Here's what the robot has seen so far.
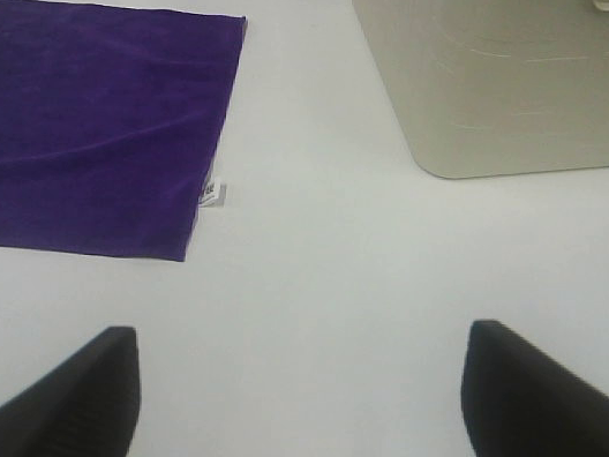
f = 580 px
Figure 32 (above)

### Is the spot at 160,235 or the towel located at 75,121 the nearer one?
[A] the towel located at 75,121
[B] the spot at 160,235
[B]

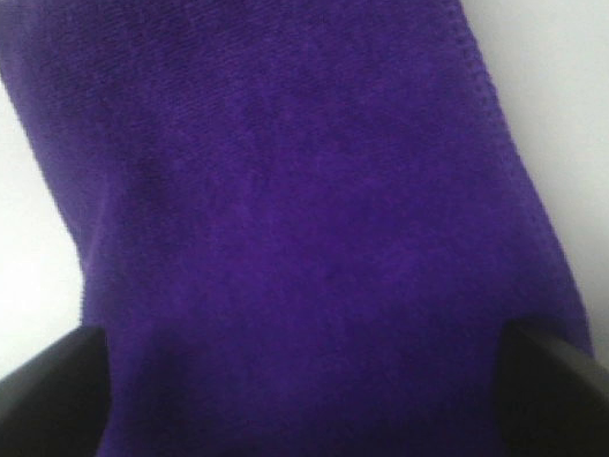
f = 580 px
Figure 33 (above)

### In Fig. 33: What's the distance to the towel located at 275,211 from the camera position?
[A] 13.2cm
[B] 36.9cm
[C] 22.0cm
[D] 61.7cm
[A]

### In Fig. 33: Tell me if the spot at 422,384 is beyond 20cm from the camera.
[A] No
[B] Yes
[A]

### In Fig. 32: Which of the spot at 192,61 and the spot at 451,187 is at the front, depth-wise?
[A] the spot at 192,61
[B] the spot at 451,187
[B]

